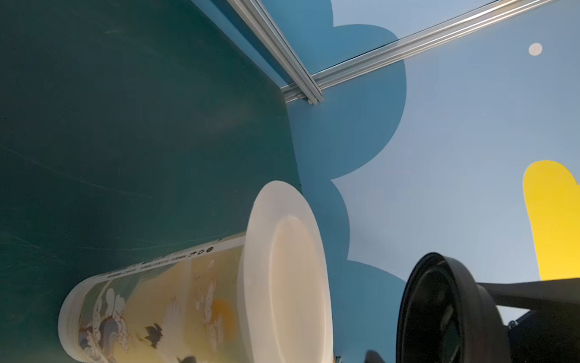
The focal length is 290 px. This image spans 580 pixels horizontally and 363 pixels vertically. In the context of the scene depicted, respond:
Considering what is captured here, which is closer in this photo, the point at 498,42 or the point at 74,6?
the point at 74,6

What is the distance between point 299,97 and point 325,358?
2.187ft

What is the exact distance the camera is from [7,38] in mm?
197

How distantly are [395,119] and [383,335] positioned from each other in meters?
0.48

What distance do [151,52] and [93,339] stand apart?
27.6 centimetres

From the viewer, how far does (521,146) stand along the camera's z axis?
0.61 metres

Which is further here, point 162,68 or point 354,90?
point 354,90

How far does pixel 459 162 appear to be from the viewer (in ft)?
2.11

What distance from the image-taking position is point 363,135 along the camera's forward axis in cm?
71.2

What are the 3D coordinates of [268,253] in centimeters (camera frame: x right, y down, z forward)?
(-1.0, 3.1, 13.0)

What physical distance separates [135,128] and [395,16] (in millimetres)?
544

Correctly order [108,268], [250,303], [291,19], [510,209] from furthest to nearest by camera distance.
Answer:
[510,209] > [291,19] > [108,268] > [250,303]

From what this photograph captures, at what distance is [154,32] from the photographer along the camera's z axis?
338mm

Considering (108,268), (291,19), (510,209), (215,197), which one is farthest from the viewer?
(510,209)

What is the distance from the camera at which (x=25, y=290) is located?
7.01 inches

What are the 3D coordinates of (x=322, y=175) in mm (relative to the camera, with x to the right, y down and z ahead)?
(82, -13, 742)

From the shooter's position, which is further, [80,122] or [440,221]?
[440,221]

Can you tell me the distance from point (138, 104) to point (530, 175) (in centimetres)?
72.0

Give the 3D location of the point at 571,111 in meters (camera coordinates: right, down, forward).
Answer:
(0.554, -0.129, 0.584)

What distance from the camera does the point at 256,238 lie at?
5.05 inches

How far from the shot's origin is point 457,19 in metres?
0.62

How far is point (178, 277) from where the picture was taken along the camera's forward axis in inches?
6.01

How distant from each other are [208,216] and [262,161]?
205 millimetres
